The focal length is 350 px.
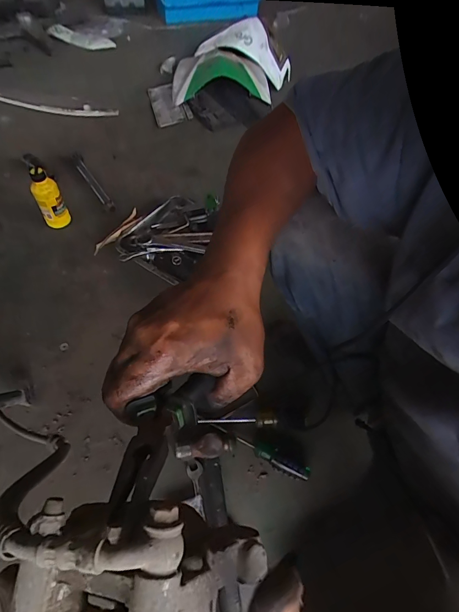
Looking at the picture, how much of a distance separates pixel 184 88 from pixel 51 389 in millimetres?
1131

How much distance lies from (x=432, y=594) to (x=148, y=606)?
0.782 ft

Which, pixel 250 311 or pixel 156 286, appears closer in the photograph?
pixel 250 311

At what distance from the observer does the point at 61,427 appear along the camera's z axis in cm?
67.4

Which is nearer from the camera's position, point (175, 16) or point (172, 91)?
point (172, 91)

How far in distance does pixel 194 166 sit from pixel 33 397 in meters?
0.87

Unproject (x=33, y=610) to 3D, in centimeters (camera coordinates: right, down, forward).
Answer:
(-7.7, 12.0, 13.7)

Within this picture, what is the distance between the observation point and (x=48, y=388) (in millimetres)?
717

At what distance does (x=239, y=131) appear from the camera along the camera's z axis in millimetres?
1306

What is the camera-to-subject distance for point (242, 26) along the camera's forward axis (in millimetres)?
1368

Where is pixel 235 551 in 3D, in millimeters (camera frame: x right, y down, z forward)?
(3, 106, 151)

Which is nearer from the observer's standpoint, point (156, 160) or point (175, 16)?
point (156, 160)

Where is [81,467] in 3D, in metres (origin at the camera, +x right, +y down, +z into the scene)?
(-0.268, 0.293, 0.633)

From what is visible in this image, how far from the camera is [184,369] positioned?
21.8 cm

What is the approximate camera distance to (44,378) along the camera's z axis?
0.73 meters

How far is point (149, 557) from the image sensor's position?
12.2cm

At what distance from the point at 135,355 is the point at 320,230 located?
0.875 ft

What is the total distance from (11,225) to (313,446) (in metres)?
0.98

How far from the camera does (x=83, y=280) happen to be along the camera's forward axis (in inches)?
34.03

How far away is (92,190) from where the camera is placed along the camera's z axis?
1008mm

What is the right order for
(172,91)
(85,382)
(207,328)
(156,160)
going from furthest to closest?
(172,91) > (156,160) > (85,382) > (207,328)

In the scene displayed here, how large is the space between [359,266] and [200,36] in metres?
1.70

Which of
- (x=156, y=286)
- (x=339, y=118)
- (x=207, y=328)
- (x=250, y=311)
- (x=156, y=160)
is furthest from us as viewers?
(x=156, y=160)
